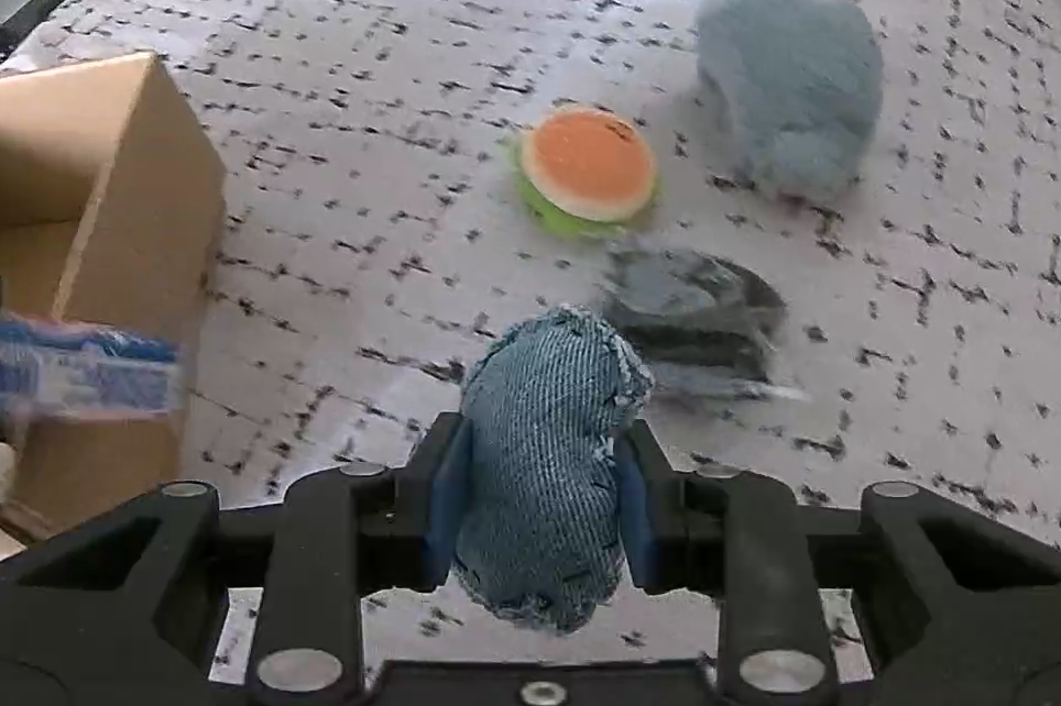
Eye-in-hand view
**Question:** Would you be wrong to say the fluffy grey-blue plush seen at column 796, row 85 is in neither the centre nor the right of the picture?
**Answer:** yes

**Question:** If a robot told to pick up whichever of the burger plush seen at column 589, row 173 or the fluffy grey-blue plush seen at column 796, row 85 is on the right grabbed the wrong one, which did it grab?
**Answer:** the burger plush

